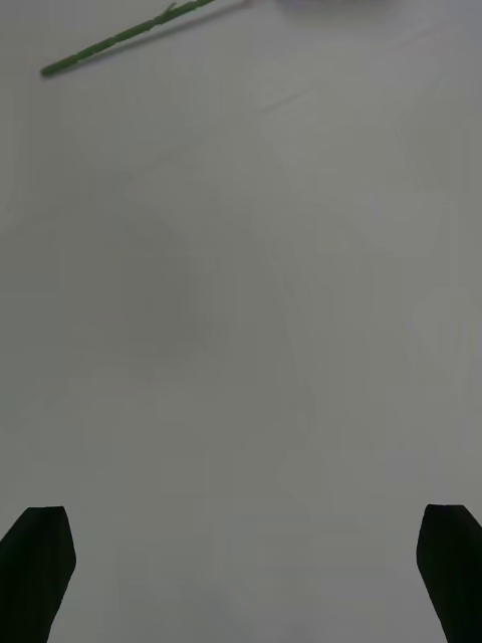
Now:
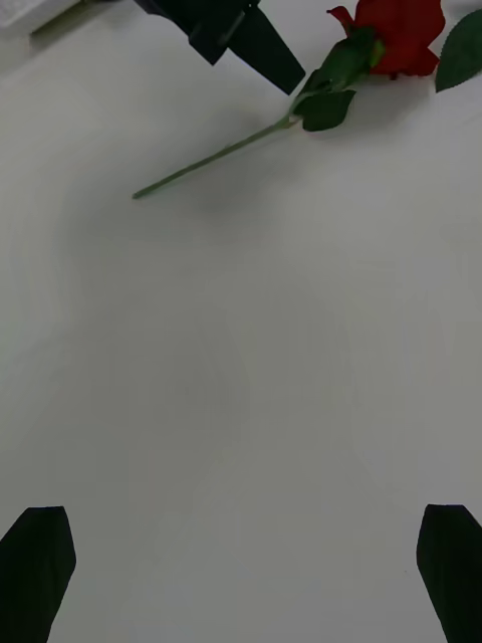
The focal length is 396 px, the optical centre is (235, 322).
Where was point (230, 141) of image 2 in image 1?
[172, 2]
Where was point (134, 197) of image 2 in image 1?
[43, 73]
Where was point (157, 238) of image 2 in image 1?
[76, 137]
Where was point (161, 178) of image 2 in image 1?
[78, 48]
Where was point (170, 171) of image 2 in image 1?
[90, 39]
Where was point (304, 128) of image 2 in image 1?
out of view
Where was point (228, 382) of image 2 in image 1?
[167, 325]
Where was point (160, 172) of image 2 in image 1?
[76, 39]
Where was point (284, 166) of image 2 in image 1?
[242, 49]
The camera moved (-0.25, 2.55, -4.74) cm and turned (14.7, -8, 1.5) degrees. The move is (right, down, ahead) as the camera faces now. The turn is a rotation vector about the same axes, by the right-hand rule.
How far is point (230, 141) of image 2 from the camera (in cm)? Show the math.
Same point in image 1: (172, 2)
Lens distortion: too large to triangulate
Depth ≈ 39.5 cm
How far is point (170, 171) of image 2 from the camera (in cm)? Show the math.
Same point in image 1: (90, 39)
Lens distortion: too large to triangulate
Depth ≈ 40.7 cm
